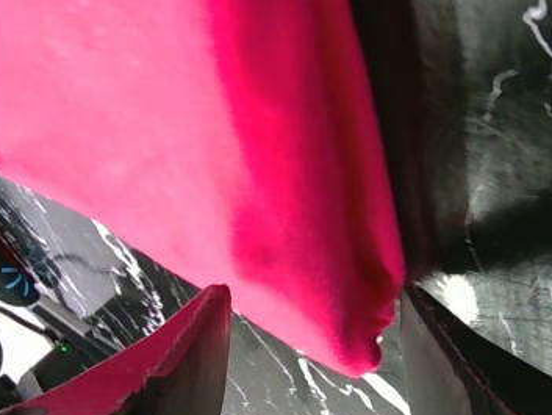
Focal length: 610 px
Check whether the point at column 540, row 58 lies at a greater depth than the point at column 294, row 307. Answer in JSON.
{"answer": false}
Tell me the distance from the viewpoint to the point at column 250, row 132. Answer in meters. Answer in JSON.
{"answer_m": 0.116}
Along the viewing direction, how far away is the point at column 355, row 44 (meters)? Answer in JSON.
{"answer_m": 0.111}
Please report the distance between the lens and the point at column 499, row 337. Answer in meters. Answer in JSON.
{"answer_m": 0.145}
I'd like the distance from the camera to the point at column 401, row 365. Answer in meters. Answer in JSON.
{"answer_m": 0.192}
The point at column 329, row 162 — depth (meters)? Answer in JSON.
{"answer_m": 0.120}
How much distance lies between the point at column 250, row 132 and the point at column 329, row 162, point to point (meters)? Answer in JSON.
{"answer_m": 0.016}
